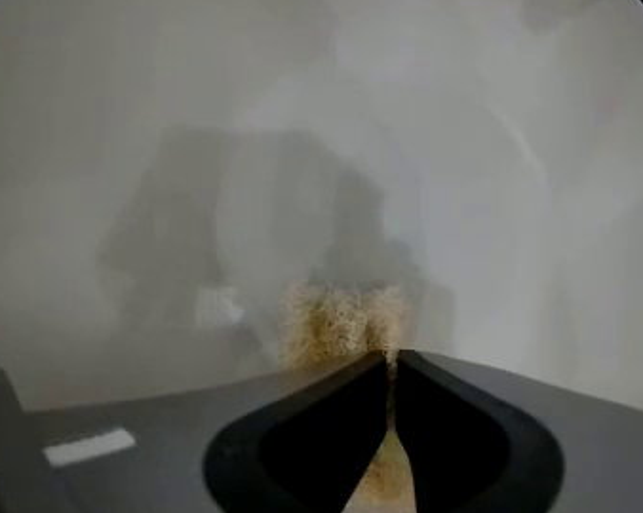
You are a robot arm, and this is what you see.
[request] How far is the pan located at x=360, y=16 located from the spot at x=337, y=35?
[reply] 1.5 cm.
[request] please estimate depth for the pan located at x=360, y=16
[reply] 11.2 cm.
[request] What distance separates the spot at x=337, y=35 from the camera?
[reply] 11.7 cm.
